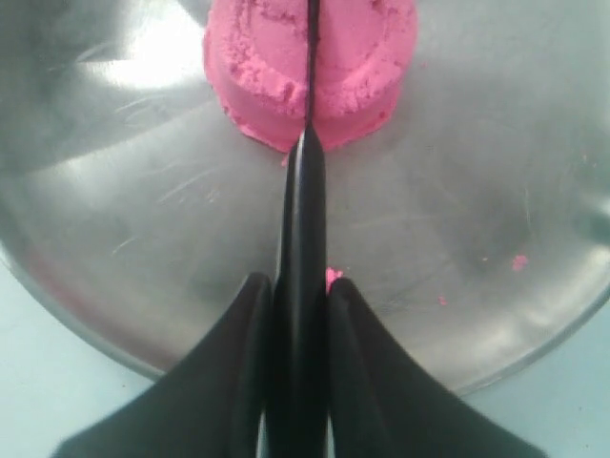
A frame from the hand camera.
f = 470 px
Input: If I drew a straight line from pixel (63, 220) to the pink dough near (352, 57), how long would it be?
Output: They're about 111 mm apart.
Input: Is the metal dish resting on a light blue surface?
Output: Yes, the metal dish is resting on a light blue surface.
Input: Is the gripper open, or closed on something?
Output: Closed on something
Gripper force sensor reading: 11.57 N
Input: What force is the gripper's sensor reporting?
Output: The gripper's force sensor is reporting 11.57 N.
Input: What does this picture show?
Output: A gripper with black fingers holds a long black tool over a shiny metal dish containing a pink, dough-like lump and a few pink crumbs, on a pale blue surface.
Input: i need the depth for the pink dough near (352, 57)
Output: Approximately 133 mm.
